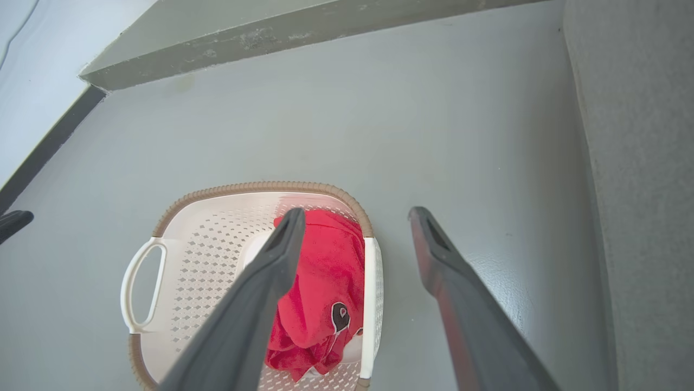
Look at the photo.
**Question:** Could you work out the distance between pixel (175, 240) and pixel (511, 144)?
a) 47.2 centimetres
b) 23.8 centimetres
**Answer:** a

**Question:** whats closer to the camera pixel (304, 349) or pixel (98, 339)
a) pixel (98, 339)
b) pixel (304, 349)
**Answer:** b

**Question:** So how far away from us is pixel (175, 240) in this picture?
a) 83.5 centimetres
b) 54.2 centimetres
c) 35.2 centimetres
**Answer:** c

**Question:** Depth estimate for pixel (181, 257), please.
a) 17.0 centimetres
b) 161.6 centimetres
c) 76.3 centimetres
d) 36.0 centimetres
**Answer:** d

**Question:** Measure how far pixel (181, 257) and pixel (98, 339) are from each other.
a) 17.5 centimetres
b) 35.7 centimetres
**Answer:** b

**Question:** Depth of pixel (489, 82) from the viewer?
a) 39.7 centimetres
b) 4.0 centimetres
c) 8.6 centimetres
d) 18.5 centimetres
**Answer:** a

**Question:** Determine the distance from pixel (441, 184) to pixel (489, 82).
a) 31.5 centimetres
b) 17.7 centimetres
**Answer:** b

